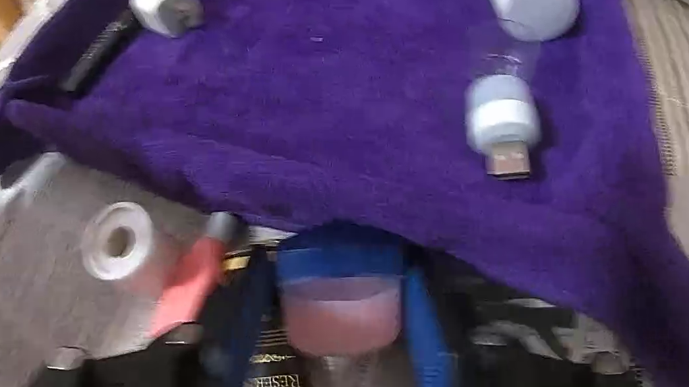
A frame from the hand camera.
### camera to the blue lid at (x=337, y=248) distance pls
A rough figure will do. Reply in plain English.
The z-distance from the camera to the blue lid at (x=337, y=248) is 4 inches.

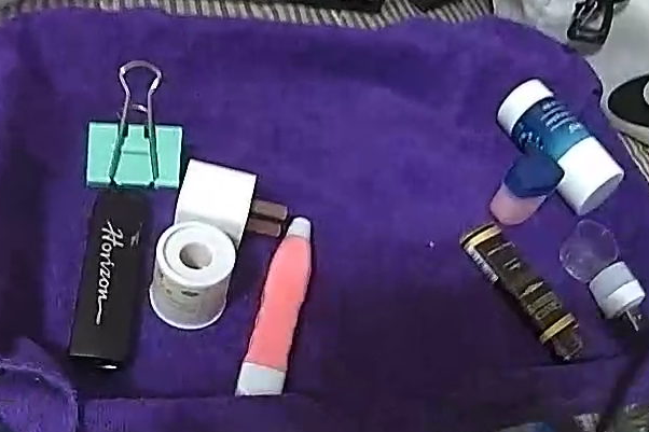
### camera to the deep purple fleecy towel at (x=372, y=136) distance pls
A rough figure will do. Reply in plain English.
The z-distance from the camera to the deep purple fleecy towel at (x=372, y=136) is 13 inches.

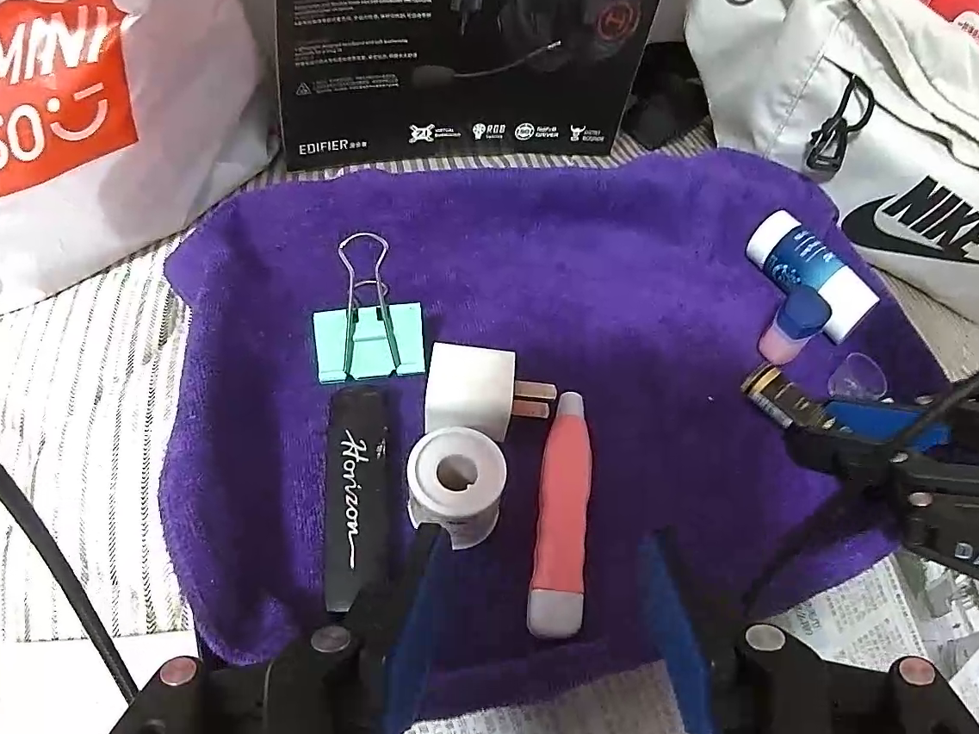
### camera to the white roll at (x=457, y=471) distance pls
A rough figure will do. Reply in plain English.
The z-distance from the camera to the white roll at (x=457, y=471) is 6 inches.

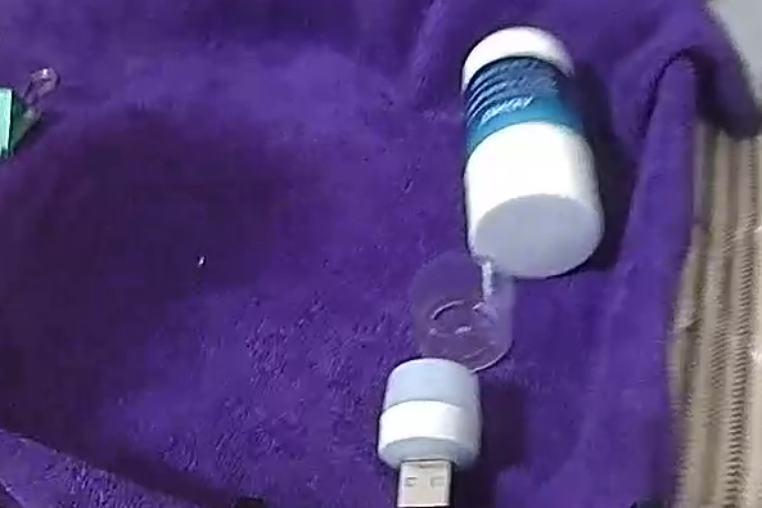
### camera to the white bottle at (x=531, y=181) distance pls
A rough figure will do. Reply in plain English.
The z-distance from the camera to the white bottle at (x=531, y=181) is 8 inches.

